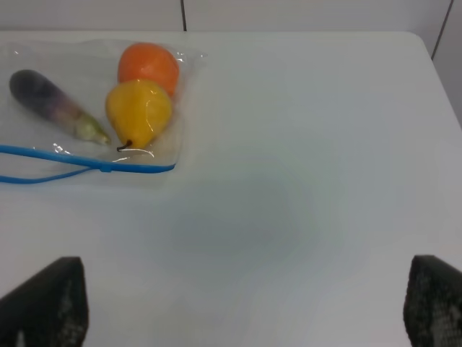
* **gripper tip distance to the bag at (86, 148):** 442 mm
